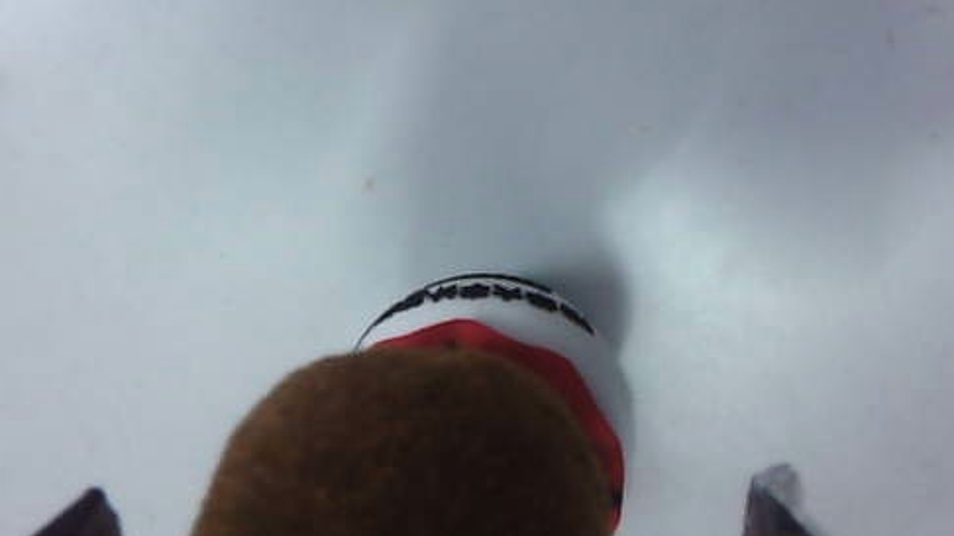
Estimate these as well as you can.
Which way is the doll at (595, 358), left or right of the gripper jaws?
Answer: right
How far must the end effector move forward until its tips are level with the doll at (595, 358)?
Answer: 6.2 centimeters
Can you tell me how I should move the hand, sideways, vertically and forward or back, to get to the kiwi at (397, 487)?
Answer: 0.3 centimeters left, 0.5 centimeters up, 0.2 centimeters back
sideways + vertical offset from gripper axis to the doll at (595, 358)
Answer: 2.3 centimeters right, 4.0 centimeters down
